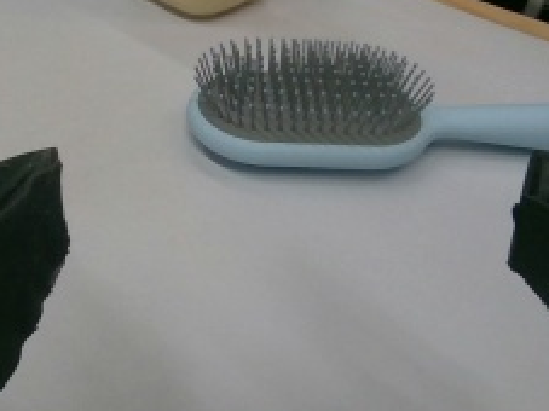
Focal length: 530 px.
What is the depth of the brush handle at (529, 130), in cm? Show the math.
True size ~ 2.2 cm
Endpoints: (529, 105), (529, 148)
Size in pixels = 148 - 105 = 43 px
Distance from the camera = focal length * true size / size in pixels = 530 * 2.2 / 43 = 27.1 cm
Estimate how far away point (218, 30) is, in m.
0.359
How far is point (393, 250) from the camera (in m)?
0.213
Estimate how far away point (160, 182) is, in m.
0.233
